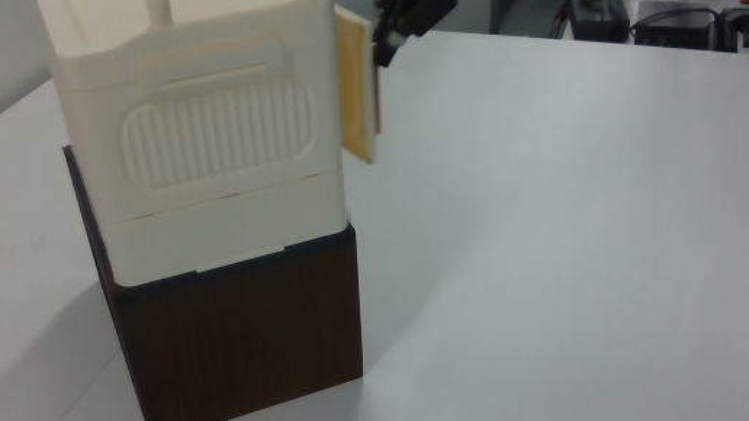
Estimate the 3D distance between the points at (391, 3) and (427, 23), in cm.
5.3
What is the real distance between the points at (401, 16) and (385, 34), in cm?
2.4
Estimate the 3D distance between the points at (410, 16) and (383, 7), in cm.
5.6
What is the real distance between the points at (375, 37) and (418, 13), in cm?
7.0
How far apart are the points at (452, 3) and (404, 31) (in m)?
0.06
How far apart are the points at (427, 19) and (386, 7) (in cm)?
5.9
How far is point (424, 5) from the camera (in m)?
0.82
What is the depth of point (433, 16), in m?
0.83
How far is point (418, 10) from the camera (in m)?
0.82
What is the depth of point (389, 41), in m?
0.87
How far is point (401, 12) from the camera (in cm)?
85.2
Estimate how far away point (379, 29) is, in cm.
88.4
